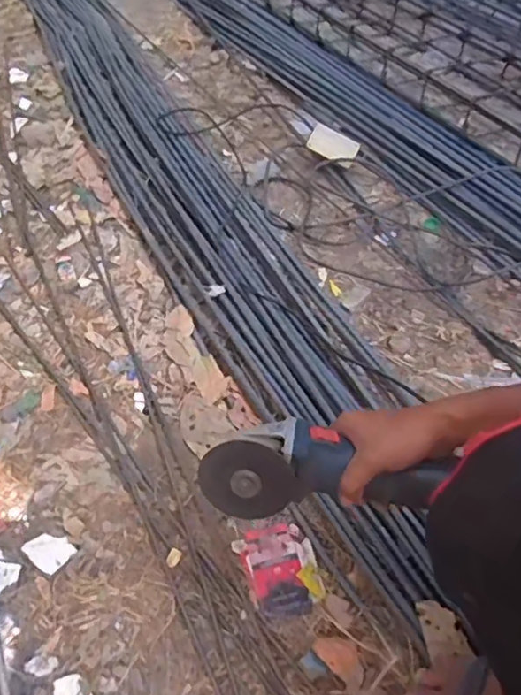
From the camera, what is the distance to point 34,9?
1.596 m

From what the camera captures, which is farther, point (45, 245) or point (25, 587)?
point (45, 245)

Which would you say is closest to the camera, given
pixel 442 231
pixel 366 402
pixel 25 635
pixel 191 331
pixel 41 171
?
pixel 25 635

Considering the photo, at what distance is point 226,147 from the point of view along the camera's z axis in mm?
1245

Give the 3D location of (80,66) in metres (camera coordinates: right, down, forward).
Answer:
(-0.456, -0.708, 1.423)

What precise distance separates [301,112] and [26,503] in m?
1.020

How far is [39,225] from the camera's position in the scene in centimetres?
109.8

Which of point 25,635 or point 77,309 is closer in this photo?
point 25,635

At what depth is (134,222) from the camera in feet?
3.594

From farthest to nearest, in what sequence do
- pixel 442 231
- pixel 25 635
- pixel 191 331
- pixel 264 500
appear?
pixel 442 231 > pixel 191 331 > pixel 25 635 > pixel 264 500

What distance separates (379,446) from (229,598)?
290 mm

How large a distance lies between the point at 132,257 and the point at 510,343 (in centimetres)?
66.9

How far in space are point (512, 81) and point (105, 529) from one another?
1315mm

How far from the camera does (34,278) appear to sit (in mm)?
1016

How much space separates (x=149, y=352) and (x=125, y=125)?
2.096 feet

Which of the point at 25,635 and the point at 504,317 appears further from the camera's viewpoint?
the point at 504,317

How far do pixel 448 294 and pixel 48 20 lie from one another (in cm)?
135.0

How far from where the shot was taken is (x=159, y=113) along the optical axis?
4.245 feet

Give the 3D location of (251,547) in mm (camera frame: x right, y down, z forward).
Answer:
(-12, 252, 709)

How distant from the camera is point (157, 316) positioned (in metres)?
0.955

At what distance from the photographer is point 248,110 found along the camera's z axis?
52.45 inches

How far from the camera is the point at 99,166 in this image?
1.193m

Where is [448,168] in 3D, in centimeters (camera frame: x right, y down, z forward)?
(37.2, -35.4, 113.4)
